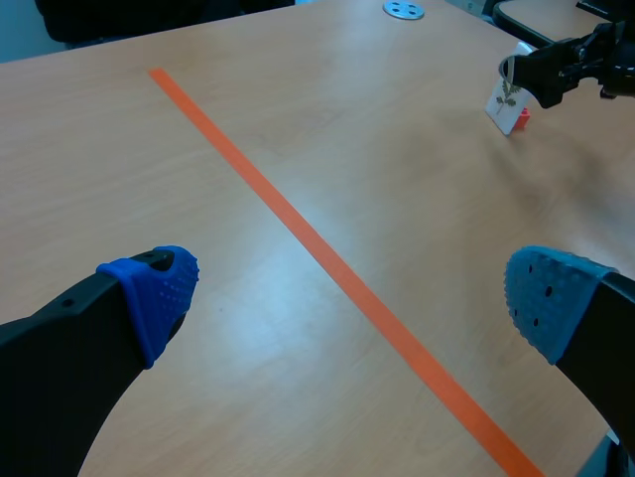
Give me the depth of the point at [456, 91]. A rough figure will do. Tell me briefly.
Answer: 50 cm from the camera.
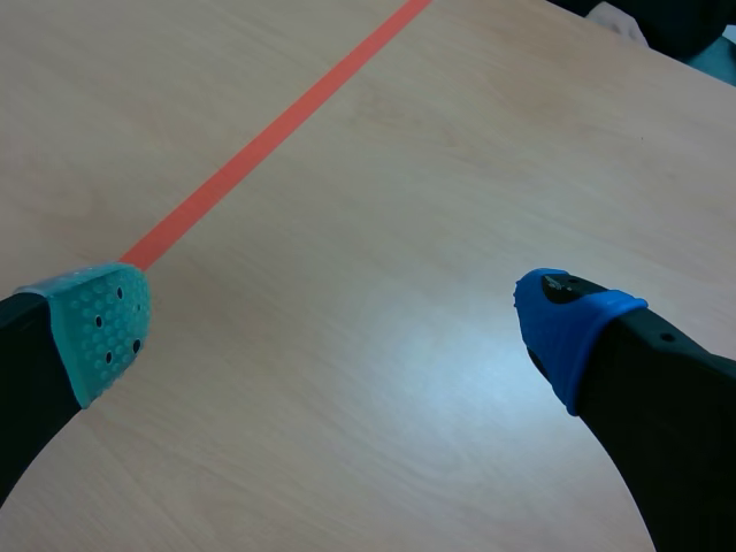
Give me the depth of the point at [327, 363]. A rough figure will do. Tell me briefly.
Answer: 30 cm from the camera.
